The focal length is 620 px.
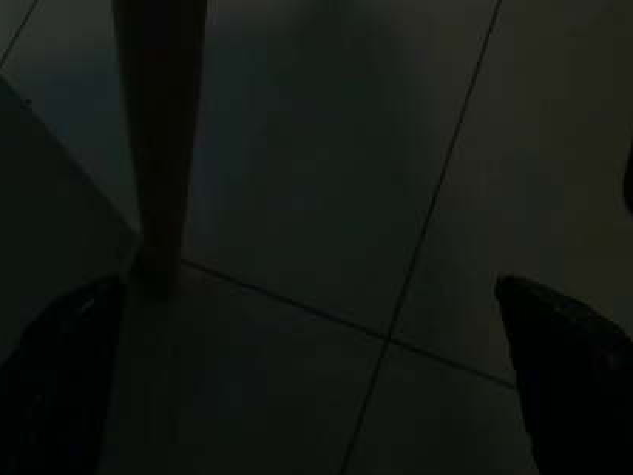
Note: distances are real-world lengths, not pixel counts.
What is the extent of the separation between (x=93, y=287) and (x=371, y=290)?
2.002ft

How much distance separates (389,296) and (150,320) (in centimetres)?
26.8

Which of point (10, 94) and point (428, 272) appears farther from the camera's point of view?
point (428, 272)

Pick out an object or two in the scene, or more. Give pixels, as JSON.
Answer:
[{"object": "tiled floor", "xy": [389, 162]}, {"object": "table leg", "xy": [156, 54]}]

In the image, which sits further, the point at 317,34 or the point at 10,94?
the point at 317,34

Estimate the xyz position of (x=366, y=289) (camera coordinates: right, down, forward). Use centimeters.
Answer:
(5.5, 5.8, 70.4)

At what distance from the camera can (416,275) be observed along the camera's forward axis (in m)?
0.712

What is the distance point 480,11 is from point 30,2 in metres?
0.603

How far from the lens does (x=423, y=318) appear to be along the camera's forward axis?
69.6 centimetres

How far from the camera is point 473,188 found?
0.750m

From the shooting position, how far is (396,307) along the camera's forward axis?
2.293 feet

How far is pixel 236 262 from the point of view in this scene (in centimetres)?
70.6

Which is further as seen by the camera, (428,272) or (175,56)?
(428,272)

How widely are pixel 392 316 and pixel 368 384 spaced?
7.9cm

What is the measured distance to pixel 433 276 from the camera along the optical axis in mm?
712

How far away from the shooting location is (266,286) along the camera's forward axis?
2.294 ft

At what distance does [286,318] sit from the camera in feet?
2.264

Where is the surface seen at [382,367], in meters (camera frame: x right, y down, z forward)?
(0.070, 0.141, 0.678)
